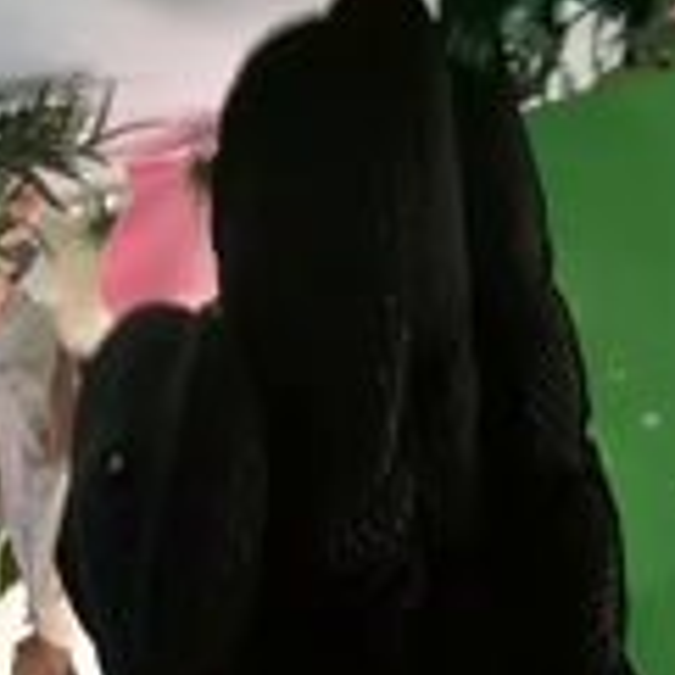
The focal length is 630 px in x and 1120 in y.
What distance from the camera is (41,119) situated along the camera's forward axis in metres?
0.141

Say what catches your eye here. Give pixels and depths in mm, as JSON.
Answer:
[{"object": "pink flower", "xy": [164, 231], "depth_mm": 233}]

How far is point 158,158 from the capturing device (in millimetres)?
243

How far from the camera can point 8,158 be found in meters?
0.139

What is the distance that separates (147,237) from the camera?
23.0cm

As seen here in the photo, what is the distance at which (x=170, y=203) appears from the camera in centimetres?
23.5
